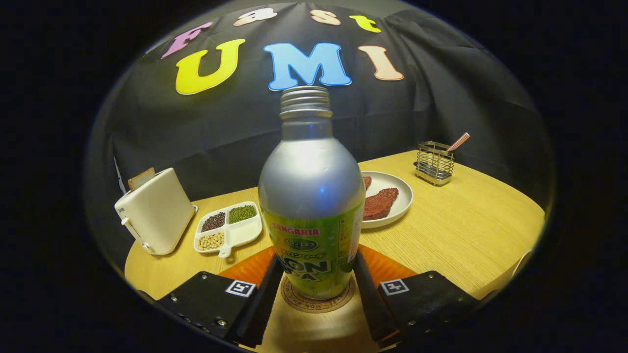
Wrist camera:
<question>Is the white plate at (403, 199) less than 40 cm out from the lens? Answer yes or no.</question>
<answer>yes</answer>
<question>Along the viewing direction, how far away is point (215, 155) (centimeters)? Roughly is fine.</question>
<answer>It's about 45 cm away.</answer>
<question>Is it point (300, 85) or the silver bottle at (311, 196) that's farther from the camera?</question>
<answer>Point (300, 85), I'd say.</answer>
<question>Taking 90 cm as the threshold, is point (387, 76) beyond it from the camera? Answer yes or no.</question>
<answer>no</answer>
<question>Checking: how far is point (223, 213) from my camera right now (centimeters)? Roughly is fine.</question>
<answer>Its depth is about 33 cm.</answer>
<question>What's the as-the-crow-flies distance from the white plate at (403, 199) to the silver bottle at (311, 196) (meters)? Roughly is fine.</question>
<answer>About 0.26 m.</answer>
